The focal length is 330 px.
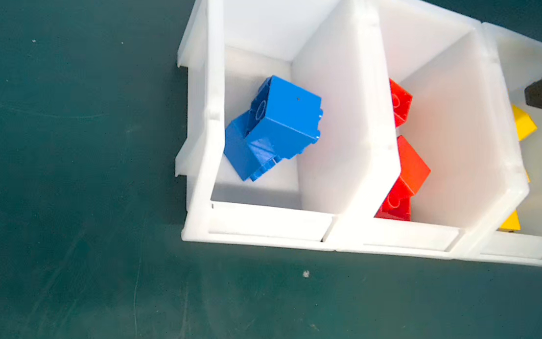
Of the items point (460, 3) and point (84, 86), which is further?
point (460, 3)

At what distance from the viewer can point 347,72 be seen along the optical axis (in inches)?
10.26

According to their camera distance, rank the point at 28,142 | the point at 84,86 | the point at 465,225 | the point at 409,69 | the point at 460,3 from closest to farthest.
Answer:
the point at 28,142 < the point at 84,86 < the point at 465,225 < the point at 409,69 < the point at 460,3

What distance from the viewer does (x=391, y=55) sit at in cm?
34.7

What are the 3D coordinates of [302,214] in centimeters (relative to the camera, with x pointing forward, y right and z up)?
(23.4, 1.9, -3.0)

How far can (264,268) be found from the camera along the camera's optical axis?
10.06 inches

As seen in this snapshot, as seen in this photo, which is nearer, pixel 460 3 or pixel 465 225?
pixel 465 225

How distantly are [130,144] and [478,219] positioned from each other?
273 mm

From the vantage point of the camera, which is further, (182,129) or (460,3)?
(460,3)

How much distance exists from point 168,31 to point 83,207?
0.515ft

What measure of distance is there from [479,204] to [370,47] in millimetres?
143

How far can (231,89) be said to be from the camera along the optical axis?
0.289 meters

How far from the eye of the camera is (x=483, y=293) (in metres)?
0.363

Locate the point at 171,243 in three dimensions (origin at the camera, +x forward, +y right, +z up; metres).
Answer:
(0.224, -0.072, -0.050)

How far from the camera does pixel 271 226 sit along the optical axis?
0.742 ft

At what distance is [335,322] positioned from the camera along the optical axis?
0.273 m

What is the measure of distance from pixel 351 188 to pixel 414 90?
0.165 m

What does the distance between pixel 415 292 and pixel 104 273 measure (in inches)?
10.57

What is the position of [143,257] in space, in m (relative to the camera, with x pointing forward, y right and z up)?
(0.211, -0.088, -0.057)

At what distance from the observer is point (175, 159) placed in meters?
0.244

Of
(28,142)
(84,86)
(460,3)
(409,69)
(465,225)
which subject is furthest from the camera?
(460,3)

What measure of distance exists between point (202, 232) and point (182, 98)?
0.112 m

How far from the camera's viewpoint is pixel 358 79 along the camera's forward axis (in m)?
0.252
